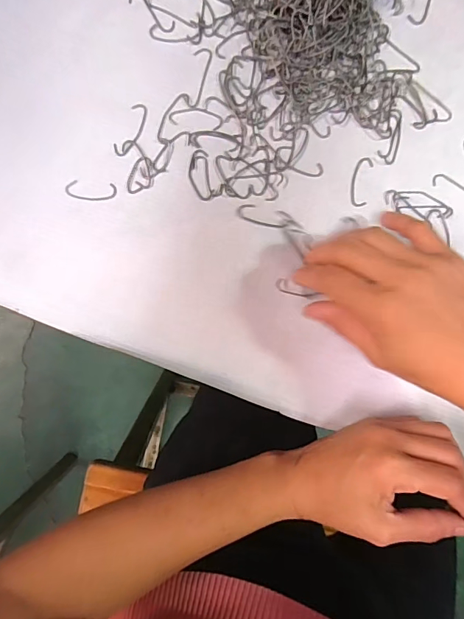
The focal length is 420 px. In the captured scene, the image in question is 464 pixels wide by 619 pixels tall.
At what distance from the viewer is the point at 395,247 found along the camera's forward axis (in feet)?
0.825

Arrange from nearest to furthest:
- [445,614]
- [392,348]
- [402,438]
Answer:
[392,348] → [402,438] → [445,614]

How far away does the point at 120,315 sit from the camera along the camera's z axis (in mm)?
312

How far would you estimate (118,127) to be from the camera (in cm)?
31.0

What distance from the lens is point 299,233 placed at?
0.313 meters

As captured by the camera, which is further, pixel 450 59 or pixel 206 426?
pixel 206 426

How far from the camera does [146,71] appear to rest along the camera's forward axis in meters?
0.310

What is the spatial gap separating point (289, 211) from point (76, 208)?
0.157 metres

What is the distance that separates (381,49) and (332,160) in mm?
86

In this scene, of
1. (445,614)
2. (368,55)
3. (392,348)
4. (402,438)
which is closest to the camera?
(392,348)

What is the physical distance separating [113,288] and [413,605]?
0.424 metres

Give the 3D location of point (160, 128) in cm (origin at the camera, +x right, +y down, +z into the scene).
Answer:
(-5.2, -13.2, 31.0)

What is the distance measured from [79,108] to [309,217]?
187mm

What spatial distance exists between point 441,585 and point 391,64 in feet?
1.667

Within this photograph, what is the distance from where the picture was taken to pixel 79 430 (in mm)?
1091

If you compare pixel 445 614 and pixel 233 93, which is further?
pixel 445 614

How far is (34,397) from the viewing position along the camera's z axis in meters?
1.085

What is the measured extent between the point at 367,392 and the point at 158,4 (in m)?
0.321

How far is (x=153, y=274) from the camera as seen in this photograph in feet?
1.027

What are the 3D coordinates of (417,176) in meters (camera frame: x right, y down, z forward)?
(0.136, -0.098, 0.312)

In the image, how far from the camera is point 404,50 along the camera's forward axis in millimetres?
309

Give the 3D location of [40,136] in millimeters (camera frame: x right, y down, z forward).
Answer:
(-140, -126, 310)

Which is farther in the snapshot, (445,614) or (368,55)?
(445,614)
